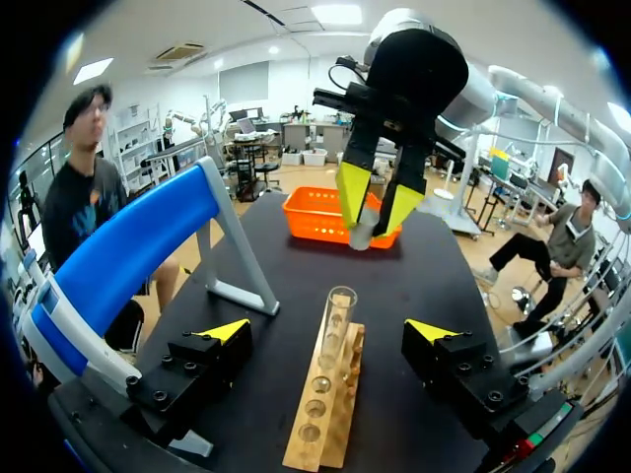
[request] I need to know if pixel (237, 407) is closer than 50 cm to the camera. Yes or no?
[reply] Yes.
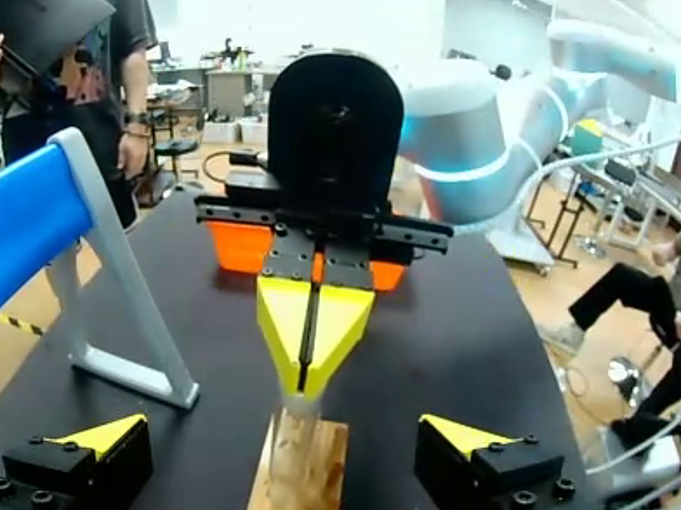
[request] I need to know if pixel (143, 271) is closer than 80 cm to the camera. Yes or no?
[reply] Yes.
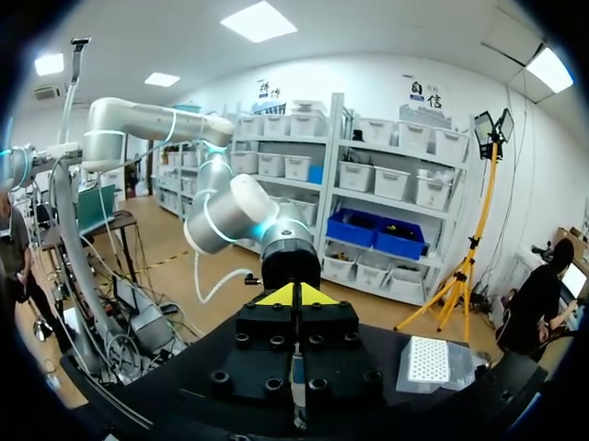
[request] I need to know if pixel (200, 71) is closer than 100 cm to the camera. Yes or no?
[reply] No.
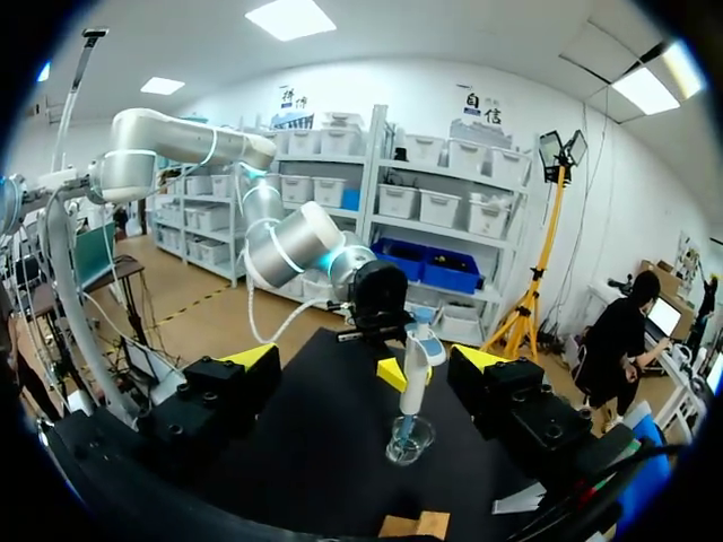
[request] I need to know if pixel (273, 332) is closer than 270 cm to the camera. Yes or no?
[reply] Yes.
